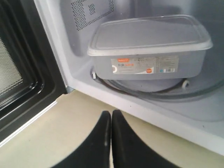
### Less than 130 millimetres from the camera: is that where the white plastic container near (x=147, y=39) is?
Nope.

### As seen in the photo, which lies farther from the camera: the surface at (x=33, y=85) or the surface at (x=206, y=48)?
The surface at (x=33, y=85).

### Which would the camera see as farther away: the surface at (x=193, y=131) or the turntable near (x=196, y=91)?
The turntable near (x=196, y=91).

